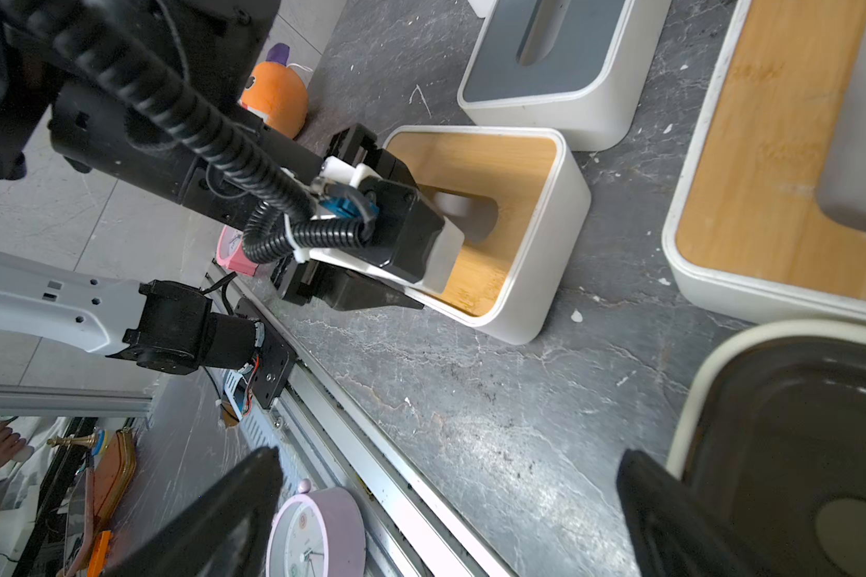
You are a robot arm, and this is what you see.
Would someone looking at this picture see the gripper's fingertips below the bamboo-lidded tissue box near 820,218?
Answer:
yes
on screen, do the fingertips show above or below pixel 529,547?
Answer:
above
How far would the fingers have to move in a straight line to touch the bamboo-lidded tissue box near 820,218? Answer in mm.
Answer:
162 mm
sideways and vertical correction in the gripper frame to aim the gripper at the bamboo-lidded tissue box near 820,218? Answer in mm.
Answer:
right: 141 mm, then up: 43 mm
